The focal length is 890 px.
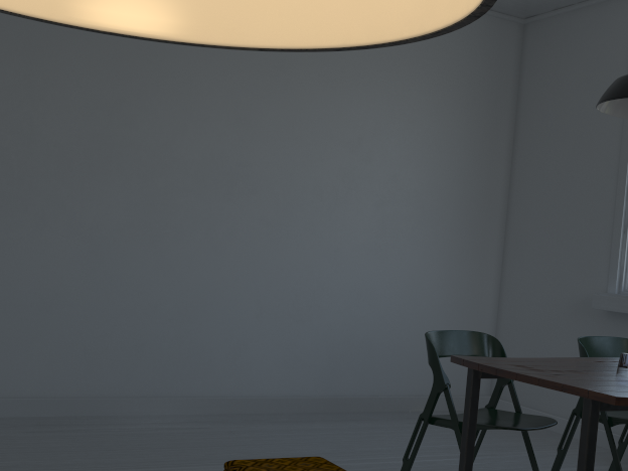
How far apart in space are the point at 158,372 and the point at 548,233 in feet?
11.5

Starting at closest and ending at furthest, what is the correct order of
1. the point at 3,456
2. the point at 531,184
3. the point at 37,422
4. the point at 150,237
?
the point at 3,456 → the point at 37,422 → the point at 150,237 → the point at 531,184

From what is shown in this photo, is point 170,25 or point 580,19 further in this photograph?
point 580,19

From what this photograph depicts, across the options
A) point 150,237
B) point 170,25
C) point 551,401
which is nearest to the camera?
point 170,25

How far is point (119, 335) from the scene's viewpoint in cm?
677

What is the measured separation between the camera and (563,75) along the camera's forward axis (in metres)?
7.73

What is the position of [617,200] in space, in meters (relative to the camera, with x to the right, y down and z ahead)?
(2.42, -0.28, 6.98)

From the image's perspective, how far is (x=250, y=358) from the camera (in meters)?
7.22

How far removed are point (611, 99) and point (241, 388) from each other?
4251 mm

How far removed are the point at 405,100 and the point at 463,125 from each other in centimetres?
65

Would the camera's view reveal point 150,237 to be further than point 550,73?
No

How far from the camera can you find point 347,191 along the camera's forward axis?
756cm

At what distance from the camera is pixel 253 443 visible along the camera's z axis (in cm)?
613

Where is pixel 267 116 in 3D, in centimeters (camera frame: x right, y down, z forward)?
(-37, -95, 723)

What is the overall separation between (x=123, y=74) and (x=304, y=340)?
8.26 feet

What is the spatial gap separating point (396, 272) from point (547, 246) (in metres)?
1.36

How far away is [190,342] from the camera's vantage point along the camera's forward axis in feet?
23.0

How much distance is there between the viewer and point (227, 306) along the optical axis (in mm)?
7126

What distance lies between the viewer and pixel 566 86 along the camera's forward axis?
25.2 feet

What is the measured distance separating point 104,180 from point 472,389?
369cm

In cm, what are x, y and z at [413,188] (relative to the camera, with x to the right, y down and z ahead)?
(87, -41, 784)

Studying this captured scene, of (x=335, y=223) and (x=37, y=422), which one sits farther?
(x=335, y=223)

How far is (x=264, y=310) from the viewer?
726 centimetres
